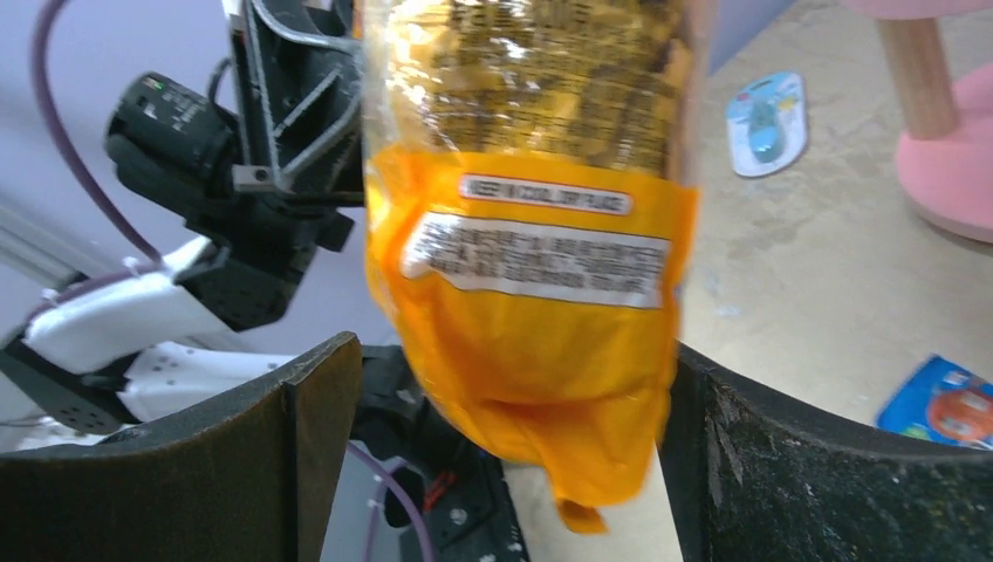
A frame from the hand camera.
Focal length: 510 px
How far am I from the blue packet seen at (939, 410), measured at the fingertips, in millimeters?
275
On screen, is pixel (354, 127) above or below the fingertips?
above
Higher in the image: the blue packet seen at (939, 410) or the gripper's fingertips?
the gripper's fingertips
